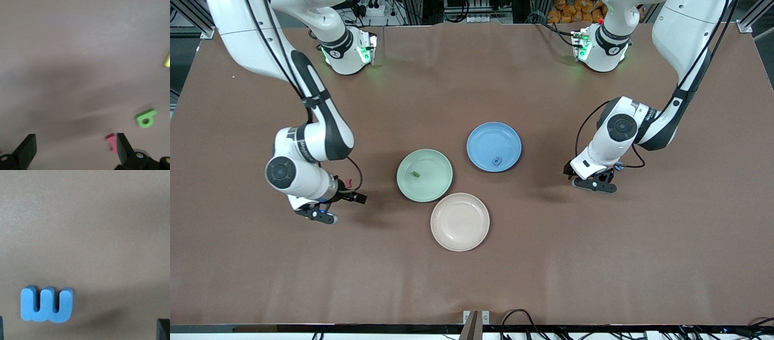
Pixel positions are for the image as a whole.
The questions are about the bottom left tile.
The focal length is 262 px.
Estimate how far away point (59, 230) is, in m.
0.19
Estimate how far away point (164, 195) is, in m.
0.18
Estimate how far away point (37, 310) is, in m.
0.19
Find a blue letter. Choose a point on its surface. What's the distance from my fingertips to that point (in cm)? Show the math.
Where the fingertips would meet: pixel (80, 331), depth ≈ 16.4 cm
Blue letter: pixel (46, 303), depth ≈ 18.6 cm
Forward = object depth − fingertip depth = 18.6 − 16.4 = 2.2 cm
Right of the fingertips ≈ -2.5 cm
Down from the fingertips ≈ -1.1 cm
Distance = √(forward² + right² + down²) = √(2.2² + (-2.5)² + (-1.1)²) = 3.5 cm
